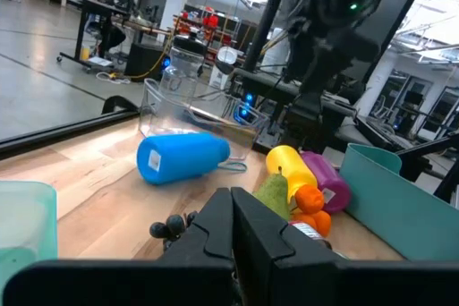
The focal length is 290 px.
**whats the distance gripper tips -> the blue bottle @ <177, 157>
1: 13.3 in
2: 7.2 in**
1

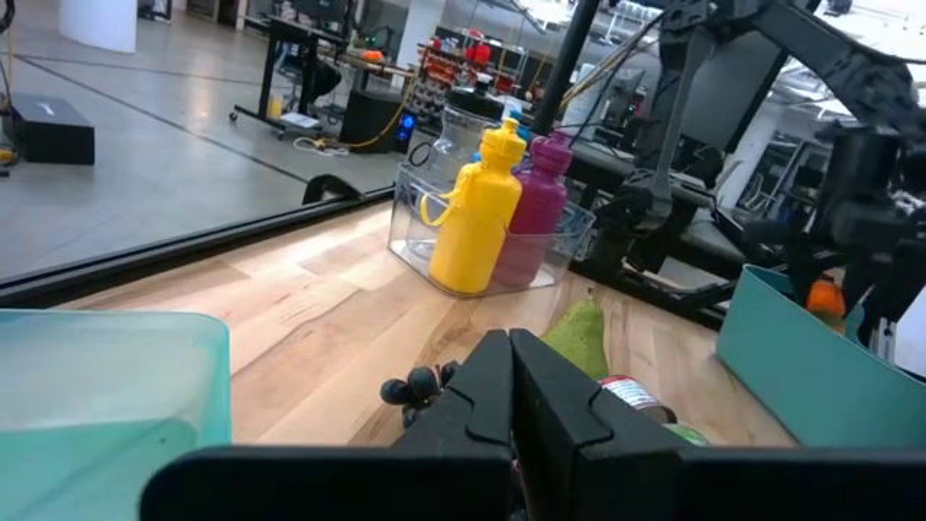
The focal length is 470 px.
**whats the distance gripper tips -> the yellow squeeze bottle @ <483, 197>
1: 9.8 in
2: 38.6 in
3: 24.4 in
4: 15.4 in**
4

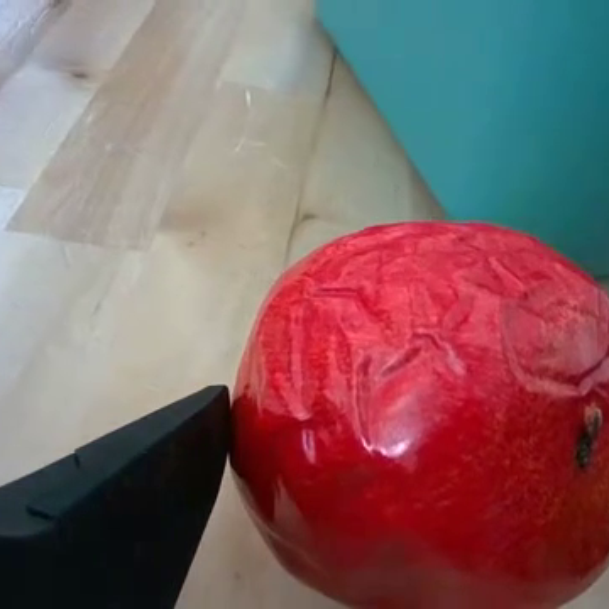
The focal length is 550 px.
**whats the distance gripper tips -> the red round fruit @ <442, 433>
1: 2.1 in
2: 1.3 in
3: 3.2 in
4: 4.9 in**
2

